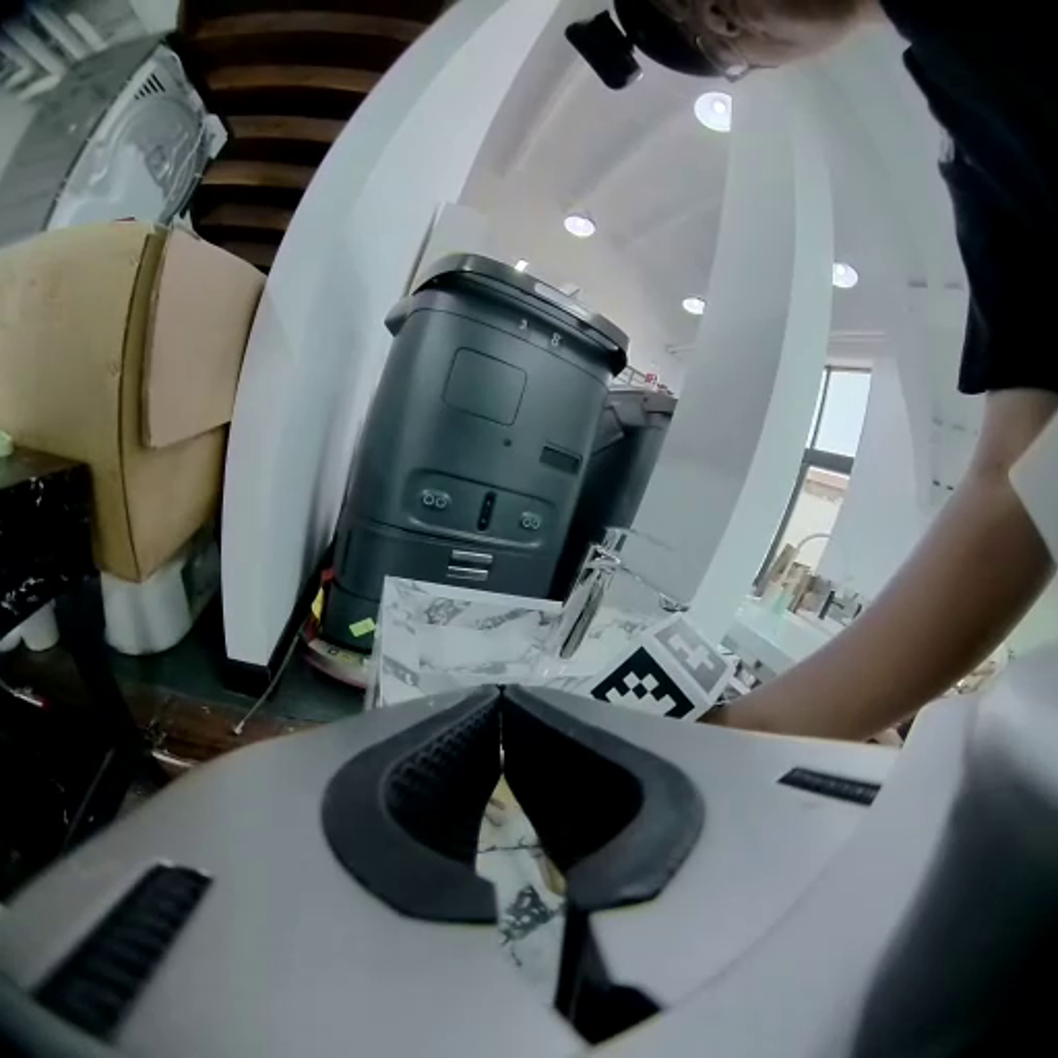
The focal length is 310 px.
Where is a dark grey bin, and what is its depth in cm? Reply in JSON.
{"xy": [486, 457], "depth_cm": 64.1}
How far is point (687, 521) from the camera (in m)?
0.579
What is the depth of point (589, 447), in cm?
74.0
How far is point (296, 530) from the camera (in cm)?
68.8
